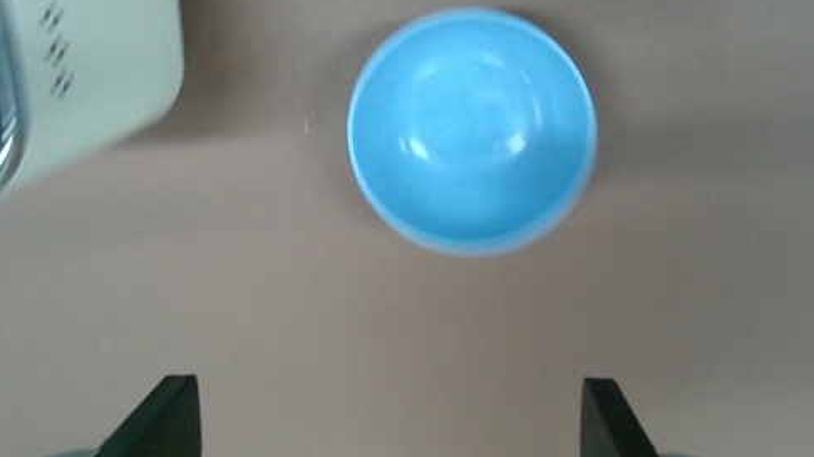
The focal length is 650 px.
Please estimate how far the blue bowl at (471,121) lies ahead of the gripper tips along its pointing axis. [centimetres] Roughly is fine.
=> about 23 cm
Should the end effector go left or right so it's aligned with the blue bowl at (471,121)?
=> right
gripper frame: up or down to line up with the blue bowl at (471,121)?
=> up
